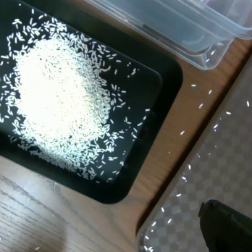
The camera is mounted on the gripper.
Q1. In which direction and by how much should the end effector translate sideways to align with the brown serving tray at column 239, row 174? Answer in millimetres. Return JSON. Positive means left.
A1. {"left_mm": -198}

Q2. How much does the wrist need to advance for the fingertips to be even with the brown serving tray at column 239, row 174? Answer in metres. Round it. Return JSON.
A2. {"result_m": 0.19}

